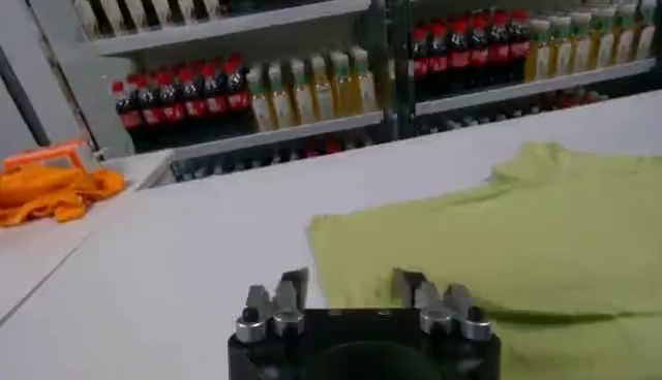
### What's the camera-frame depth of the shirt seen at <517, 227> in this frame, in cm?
The shirt seen at <517, 227> appears at a camera distance of 38.9 centimeters.

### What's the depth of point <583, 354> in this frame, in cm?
Point <583, 354> appears at a camera distance of 24.6 centimeters.

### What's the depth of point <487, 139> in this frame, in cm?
Point <487, 139> appears at a camera distance of 62.6 centimeters.

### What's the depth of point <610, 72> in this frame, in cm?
Point <610, 72> appears at a camera distance of 117.8 centimeters.

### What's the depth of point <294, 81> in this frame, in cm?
Point <294, 81> appears at a camera distance of 112.9 centimeters.

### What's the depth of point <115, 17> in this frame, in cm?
Point <115, 17> appears at a camera distance of 100.9 centimeters.

